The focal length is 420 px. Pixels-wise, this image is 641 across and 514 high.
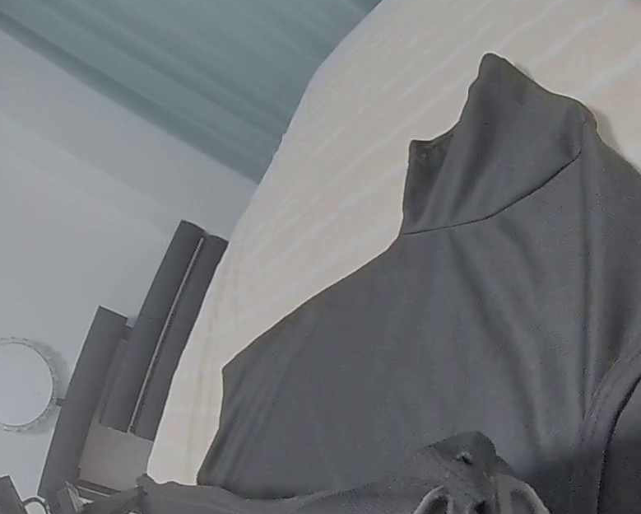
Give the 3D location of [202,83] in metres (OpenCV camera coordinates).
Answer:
(-0.665, -0.902, 2.266)

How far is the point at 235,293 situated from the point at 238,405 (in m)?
0.35

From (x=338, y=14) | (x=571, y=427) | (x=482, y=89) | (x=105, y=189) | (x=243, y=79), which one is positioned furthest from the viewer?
(x=105, y=189)

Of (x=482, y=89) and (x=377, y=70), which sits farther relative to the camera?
(x=377, y=70)

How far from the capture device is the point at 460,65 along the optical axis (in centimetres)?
42.9

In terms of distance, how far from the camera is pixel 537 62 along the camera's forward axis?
0.30 meters

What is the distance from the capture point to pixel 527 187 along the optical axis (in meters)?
0.24

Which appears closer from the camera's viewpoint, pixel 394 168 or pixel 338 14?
pixel 394 168

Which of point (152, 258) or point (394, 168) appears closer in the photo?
point (394, 168)

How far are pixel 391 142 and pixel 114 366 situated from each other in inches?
85.39

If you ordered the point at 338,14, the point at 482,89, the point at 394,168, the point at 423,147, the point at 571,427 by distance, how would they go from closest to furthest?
the point at 571,427 → the point at 482,89 → the point at 423,147 → the point at 394,168 → the point at 338,14

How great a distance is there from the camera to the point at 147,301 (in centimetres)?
233.5

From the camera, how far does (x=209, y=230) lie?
2.60m

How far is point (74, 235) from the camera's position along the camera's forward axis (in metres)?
2.40

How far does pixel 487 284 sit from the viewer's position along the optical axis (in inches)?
9.35

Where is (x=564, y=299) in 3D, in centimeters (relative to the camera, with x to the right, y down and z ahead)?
(11.5, 2.1, 18.1)

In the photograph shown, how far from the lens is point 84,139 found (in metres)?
2.41

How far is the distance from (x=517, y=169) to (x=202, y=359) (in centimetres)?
78.8

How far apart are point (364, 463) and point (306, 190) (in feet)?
1.76

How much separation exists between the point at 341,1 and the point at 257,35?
46.8 centimetres

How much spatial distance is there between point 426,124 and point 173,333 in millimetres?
2157

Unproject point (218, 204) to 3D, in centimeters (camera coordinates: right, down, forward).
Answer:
(-62.5, -31.1, 268.0)

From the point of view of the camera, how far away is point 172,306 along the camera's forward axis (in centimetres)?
236.5
